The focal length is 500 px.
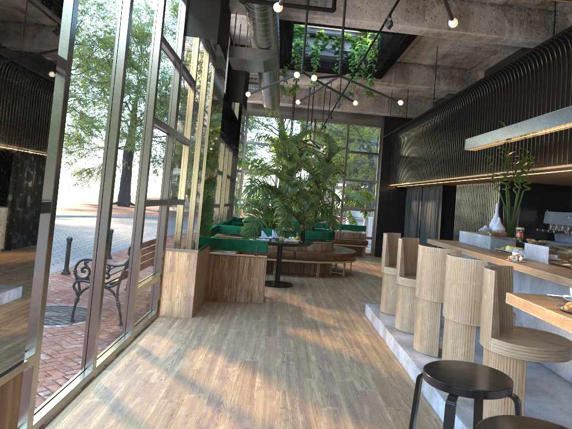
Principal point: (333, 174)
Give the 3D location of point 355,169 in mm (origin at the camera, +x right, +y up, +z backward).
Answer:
(643, 153, -14352)

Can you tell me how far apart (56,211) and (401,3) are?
5393mm

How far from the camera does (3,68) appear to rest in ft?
5.13

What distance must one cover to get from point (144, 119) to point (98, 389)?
2378 mm

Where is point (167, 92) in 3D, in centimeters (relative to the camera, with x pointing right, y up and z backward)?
(-184, 91, -549)

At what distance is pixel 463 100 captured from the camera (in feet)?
28.4

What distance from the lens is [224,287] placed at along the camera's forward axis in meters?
6.76

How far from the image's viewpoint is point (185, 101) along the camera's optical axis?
5831 mm

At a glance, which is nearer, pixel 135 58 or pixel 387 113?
pixel 135 58

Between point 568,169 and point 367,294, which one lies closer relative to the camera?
point 568,169

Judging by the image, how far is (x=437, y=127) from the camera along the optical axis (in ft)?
33.3

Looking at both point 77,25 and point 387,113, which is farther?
point 387,113

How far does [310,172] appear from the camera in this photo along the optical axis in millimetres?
10551

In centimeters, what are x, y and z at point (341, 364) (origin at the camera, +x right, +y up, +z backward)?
(8, -172, -449)

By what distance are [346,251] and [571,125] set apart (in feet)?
20.5

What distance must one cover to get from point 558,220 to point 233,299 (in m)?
5.02

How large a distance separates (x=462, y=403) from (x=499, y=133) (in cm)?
329

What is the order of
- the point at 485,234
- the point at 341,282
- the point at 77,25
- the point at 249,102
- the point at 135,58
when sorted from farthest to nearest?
the point at 249,102, the point at 341,282, the point at 485,234, the point at 135,58, the point at 77,25

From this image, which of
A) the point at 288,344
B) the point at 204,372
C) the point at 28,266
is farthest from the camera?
the point at 288,344

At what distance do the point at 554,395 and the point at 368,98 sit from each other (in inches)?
417

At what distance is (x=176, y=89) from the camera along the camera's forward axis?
227 inches

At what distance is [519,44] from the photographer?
7.29 m

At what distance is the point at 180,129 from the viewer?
581 cm
